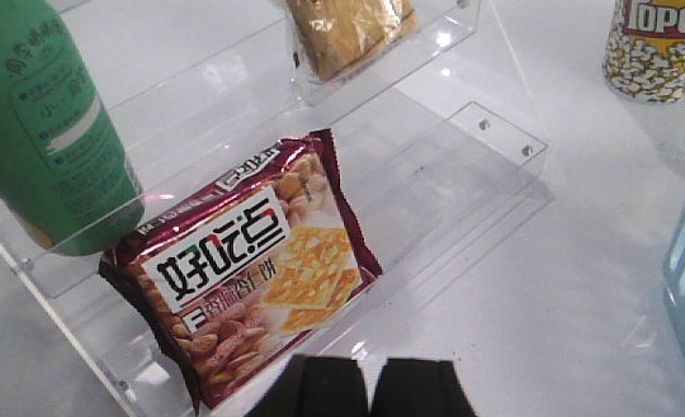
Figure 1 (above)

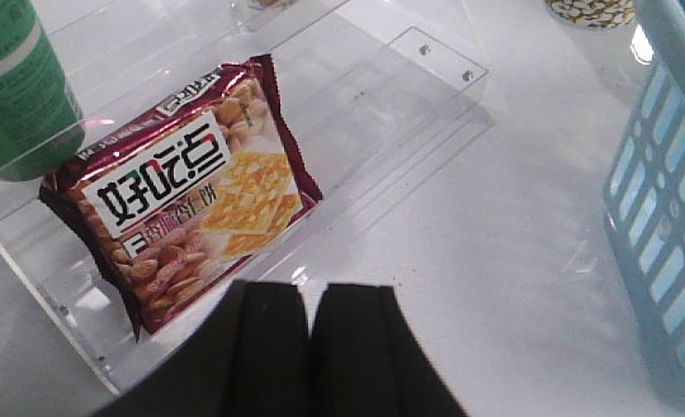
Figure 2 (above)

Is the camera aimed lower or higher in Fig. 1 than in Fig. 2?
Higher.

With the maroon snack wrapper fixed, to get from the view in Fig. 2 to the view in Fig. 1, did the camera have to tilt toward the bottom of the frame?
No.

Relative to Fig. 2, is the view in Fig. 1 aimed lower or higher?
Higher.

